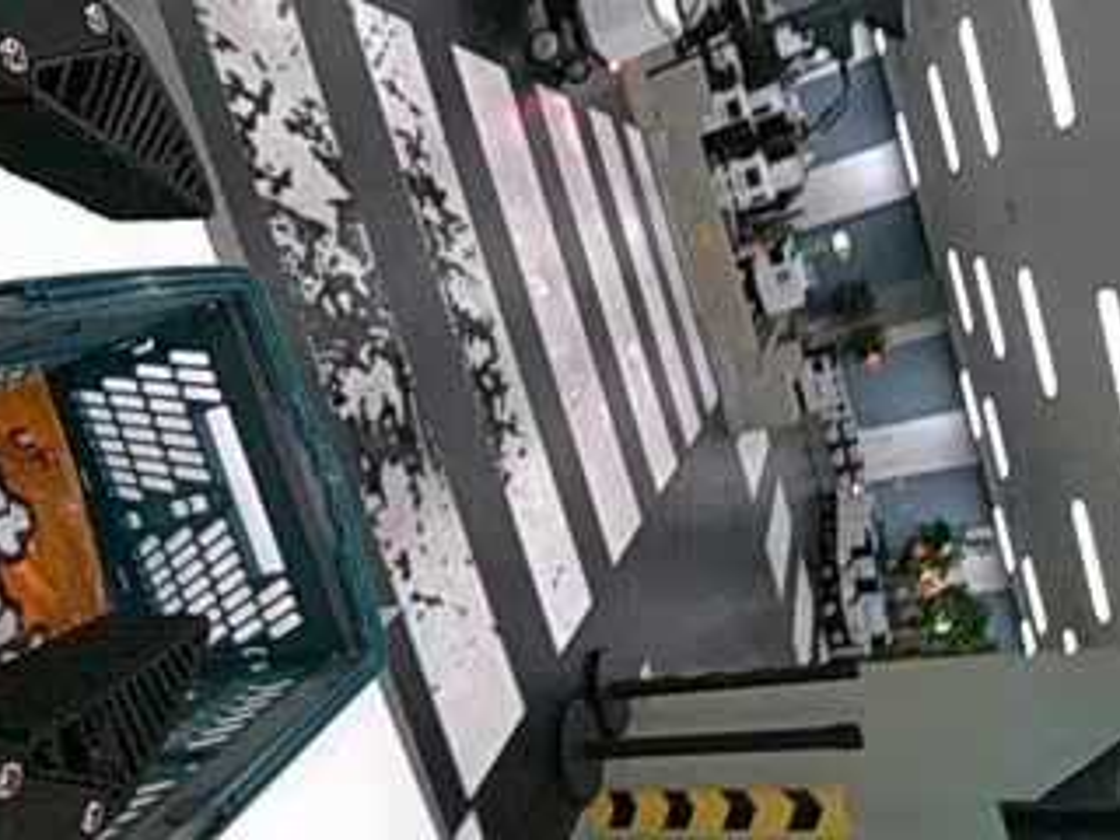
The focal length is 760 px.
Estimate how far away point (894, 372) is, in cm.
1215.3
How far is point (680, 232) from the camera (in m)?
6.335
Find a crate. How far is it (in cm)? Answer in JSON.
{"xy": [159, 351], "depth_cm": 38.0}
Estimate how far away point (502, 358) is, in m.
2.729
